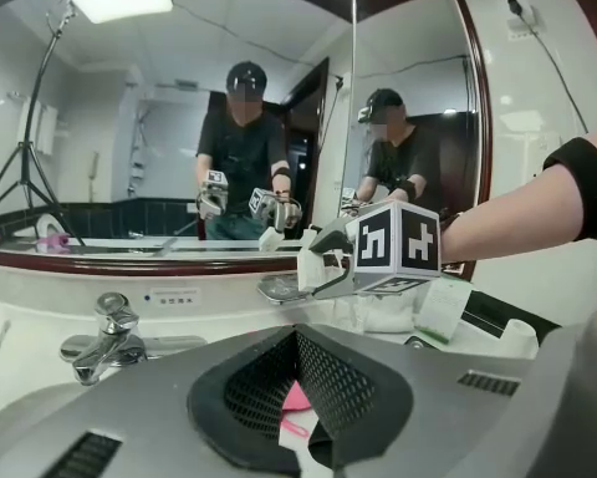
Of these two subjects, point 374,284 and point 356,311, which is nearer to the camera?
point 374,284

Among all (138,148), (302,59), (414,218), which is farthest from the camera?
(138,148)

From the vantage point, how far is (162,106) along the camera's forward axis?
4.952 ft

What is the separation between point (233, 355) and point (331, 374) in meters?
0.044

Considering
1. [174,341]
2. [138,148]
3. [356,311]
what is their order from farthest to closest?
[138,148] > [356,311] > [174,341]

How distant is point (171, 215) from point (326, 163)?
1999 mm

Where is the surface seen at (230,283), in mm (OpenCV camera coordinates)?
(-138, 92, 367)

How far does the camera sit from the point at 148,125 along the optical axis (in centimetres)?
152.0

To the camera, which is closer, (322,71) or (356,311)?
(356,311)

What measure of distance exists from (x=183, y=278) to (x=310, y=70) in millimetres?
1546

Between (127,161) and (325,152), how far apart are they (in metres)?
1.904

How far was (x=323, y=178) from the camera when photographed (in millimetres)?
1006

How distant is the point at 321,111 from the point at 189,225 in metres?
1.998

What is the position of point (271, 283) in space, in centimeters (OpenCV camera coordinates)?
(-5.6, 9.3, 38.6)

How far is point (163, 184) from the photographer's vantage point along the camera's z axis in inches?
72.44

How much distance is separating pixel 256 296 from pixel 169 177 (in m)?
2.177

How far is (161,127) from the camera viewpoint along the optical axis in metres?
1.597

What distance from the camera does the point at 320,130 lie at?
3.312ft

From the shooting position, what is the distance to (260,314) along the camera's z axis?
409mm

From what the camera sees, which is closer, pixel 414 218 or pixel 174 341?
pixel 414 218

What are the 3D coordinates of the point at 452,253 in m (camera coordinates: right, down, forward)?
(0.162, 0.017, 0.167)

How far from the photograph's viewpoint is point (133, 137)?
4.524ft

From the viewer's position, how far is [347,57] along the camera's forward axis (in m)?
0.752
